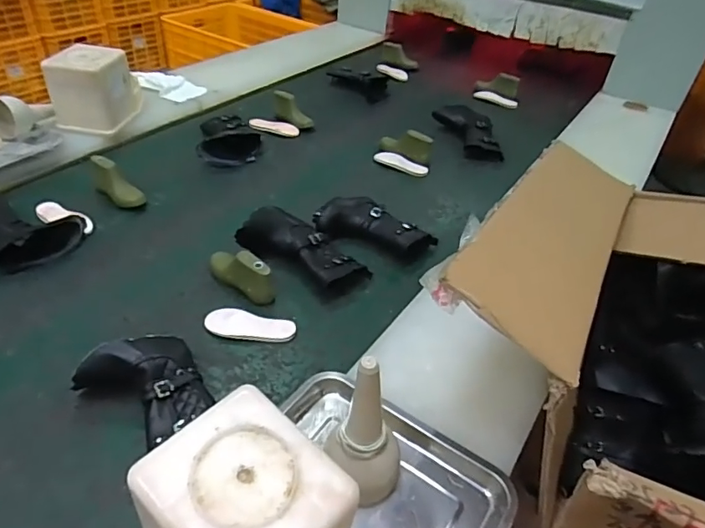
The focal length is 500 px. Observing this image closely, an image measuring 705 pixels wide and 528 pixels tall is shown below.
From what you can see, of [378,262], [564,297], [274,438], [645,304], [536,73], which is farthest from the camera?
[536,73]

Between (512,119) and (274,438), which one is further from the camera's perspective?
(512,119)

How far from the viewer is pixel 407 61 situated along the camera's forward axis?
187.5 cm

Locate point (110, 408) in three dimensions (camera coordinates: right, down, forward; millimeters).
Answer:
(-329, 198, 682)

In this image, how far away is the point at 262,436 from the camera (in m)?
0.429

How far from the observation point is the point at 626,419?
0.761 m

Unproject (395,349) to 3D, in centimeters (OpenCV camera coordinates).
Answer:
(6.6, 13.0, 75.8)

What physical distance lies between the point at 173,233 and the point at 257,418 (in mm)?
651

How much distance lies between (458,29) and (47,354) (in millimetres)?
1787

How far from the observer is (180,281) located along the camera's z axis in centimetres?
88.4

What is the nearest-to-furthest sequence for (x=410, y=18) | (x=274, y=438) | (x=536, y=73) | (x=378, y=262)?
(x=274, y=438) → (x=378, y=262) → (x=536, y=73) → (x=410, y=18)

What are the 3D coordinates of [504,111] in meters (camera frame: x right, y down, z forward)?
(0.495, -0.496, 1.624)

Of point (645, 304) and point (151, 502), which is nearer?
point (151, 502)

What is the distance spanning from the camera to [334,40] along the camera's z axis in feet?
6.513

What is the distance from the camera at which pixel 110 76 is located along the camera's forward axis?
45.93 inches

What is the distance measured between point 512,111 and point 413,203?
2.315 ft

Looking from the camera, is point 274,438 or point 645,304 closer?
point 274,438

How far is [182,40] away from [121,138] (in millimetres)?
967

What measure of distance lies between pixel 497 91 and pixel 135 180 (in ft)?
3.888

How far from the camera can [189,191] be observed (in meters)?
1.111

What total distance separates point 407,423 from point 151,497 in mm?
331

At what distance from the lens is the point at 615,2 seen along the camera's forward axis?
155.1 cm

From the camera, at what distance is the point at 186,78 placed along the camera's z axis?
5.021 ft
